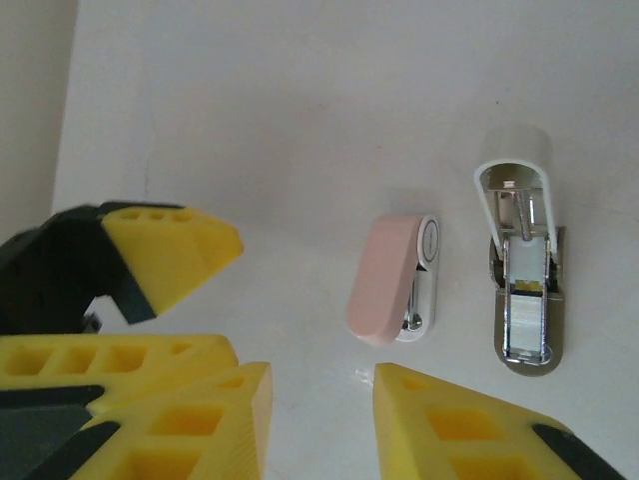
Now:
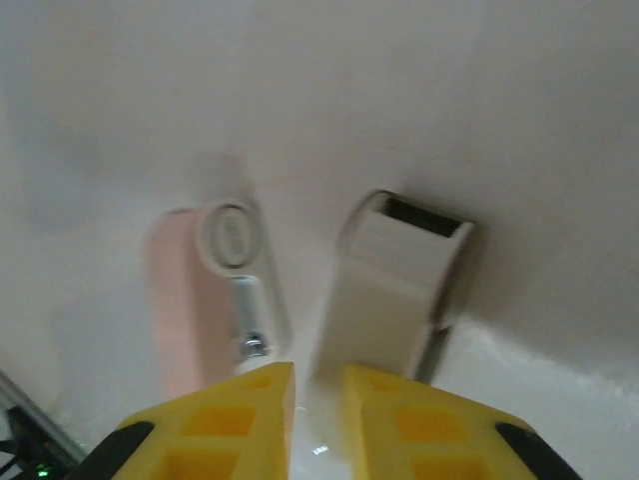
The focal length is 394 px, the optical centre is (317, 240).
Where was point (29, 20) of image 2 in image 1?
[256, 88]
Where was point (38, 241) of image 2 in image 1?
hidden
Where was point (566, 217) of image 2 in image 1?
out of view
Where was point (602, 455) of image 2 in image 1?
out of view
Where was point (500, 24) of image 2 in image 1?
[620, 135]
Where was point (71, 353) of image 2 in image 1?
hidden
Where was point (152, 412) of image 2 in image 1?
on the gripper
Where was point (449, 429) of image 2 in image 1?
on the gripper
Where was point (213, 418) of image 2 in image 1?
on the gripper
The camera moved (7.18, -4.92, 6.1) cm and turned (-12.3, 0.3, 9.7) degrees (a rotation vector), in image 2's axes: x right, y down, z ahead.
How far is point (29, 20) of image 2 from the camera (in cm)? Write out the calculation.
In image 1: (256, 88)
Lens distortion: small
Corrected for the turn = (256, 88) rotated by (12.3, -0.3, -9.7) degrees = (212, -5)
Parallax in x = 212 − 29 = 183 px
Pixels from centre = 212 − 317 = -105 px
Depth = (focal length × move right − pixels from centre × move ahead) ÷ parallax = (394 × 7.18 − (-105) × 6.1) ÷ 183 = (2828.92 − (-640.5)) ÷ 183 = 3469.42 ÷ 183 = 19.0 cm
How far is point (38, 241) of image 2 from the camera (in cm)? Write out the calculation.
In image 1: hidden, so can't triangulate
Estimated depth ≈ 25.2 cm
